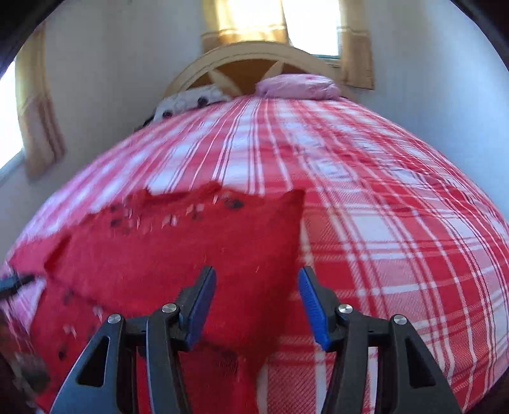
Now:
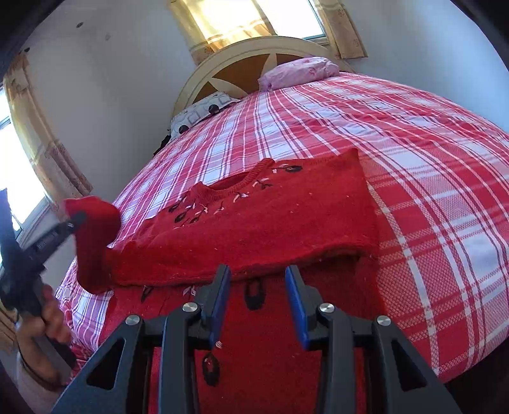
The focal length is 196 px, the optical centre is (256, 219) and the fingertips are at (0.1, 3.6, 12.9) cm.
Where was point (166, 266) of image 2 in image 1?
[89, 275]
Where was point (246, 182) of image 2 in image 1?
[183, 204]
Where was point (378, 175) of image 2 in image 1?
[326, 242]
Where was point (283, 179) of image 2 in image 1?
[217, 214]
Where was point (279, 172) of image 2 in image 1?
[217, 203]
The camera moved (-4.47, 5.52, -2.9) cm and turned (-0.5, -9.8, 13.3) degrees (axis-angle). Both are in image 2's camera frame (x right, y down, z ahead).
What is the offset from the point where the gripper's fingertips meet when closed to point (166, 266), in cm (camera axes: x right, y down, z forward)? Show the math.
Same point in image 1: (89, 275)
Lens distortion: too large to triangulate
Depth ≈ 23.6 cm
Right of the camera ≈ -11.9 cm
Down from the camera ≈ 6.4 cm
From the fingertips = (right, down, depth) - fingertips = (-11.9, 6.4, 23.6) - (0.1, 3.6, 12.9) = (-12.0, 2.8, 10.7) cm
Would closing now pinch that exact spot? no
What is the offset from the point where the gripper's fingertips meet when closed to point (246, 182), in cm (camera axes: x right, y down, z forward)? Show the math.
Same point in image 1: (183, 204)
Lens distortion: small
Corrected for the turn = (183, 204) rotated by (0.5, 9.8, -13.3) degrees = (217, 216)
Shift in y = 216 - 182 = 34 px
Pixels from centre = 216 - 219 = -3 px
Depth = (focal length · move down - pixels from centre · move ahead) / shift = (196 · 5.52 - (-3) · (-2.9)) / 34 = (1081.92 - 8.7) / 34 = 1073.22 / 34 = 31.6 cm
Right of the camera = (x - centre x) · depth / focal length = (246 - 256) · 31.6 / 196 = -1.6 cm
Down from the camera = (y - centre y) · depth / focal length = (182 - 219) · 31.6 / 196 = -6.0 cm
From the fingertips = (right, down, depth) - fingertips = (-1.6, -6.0, 31.6) - (0.1, 3.6, 12.9) = (-1.7, -9.6, 18.7) cm
Would closing now pinch that exact spot? no
